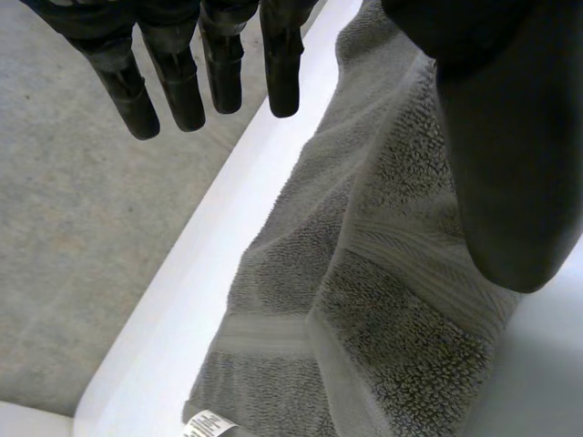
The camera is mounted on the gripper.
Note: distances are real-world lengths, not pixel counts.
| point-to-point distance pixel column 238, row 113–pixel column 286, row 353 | 58 centimetres |
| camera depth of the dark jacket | dark jacket not visible |
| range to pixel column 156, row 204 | 66 centimetres |
